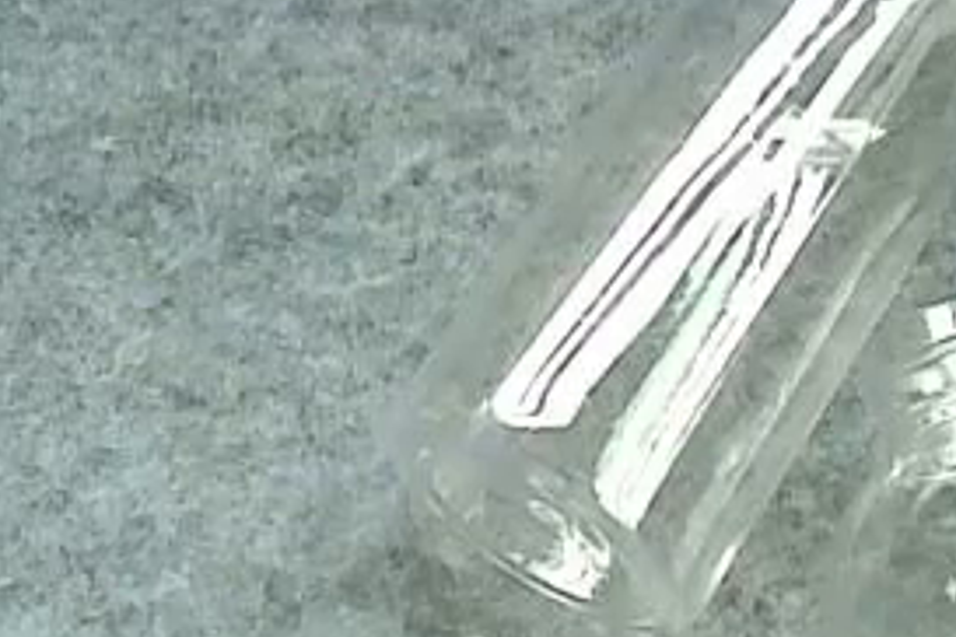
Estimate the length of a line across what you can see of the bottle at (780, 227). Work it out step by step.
Real size ≈ 4.8 cm
Edge pixels: (599, 115), (891, 295)
Size in pixels = √((891 - 599)² + (295 - 115)²) = 343 px
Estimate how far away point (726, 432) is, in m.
0.201
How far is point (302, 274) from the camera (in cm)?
21.5
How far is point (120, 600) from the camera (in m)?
0.199
